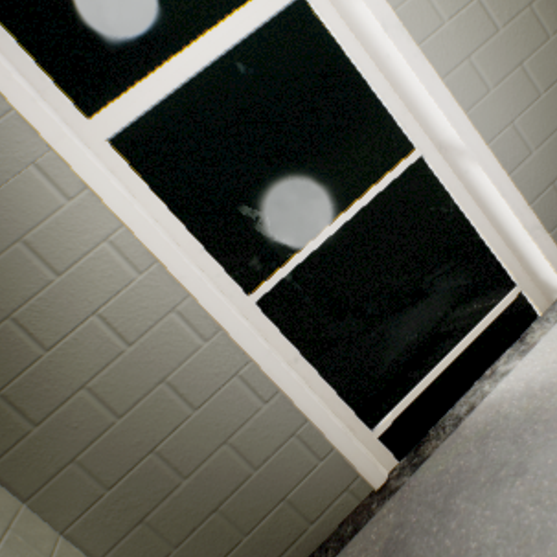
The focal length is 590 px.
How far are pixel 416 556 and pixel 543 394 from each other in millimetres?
743

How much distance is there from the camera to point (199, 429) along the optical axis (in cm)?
227

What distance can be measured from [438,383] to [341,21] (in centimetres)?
164

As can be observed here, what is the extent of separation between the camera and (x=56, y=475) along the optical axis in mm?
2187

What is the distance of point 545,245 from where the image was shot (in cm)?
250

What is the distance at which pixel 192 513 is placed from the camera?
2.26 meters

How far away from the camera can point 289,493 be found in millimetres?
2328

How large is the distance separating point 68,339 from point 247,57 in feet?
4.21

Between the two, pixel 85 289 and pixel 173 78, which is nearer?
pixel 85 289

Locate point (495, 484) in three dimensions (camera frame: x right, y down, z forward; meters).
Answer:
(0.73, 0.69, 1.84)

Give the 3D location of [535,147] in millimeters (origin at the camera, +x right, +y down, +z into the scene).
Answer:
(1159, -585, 2507)

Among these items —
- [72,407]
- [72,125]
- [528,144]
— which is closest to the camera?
[72,407]

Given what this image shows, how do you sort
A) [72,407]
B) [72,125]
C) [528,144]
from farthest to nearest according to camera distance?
[528,144]
[72,125]
[72,407]

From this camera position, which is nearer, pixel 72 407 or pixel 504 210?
pixel 72 407

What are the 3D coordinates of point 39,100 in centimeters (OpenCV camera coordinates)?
(-77, -59, 216)

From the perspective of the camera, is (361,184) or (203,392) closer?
(203,392)

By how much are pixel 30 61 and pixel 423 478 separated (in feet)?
6.87

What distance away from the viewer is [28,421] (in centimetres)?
217

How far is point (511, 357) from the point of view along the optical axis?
94.9 inches

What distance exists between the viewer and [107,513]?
2215 mm

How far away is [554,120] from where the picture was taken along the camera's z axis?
2522 mm

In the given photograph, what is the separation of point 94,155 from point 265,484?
1386 millimetres

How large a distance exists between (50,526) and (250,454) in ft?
2.33
